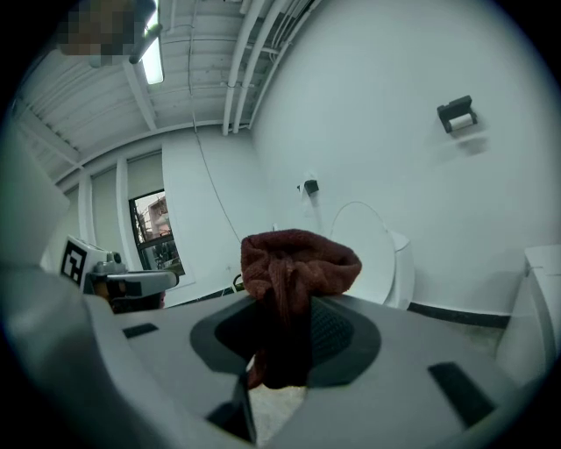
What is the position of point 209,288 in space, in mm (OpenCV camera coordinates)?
(-1106, 956, 1686)

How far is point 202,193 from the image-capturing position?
177.9 centimetres

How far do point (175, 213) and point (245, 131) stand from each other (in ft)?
6.132

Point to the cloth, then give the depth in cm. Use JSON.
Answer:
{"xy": [298, 264], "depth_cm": 9.5}

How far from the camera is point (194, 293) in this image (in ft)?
5.213

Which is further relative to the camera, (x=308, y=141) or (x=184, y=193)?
(x=184, y=193)

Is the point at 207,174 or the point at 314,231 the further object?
the point at 207,174

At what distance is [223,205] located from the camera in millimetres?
1895

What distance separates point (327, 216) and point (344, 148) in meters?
0.569

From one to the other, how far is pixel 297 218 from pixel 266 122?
1.422m

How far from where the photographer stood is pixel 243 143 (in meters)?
2.088

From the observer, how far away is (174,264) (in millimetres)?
1695

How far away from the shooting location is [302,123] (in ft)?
3.440

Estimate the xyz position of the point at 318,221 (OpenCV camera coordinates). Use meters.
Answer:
(0.337, -0.018, 1.264)

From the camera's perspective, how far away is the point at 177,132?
64.25 inches

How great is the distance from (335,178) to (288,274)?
1.021 metres

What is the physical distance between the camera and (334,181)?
96.9 centimetres

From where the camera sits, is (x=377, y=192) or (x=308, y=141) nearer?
(x=377, y=192)
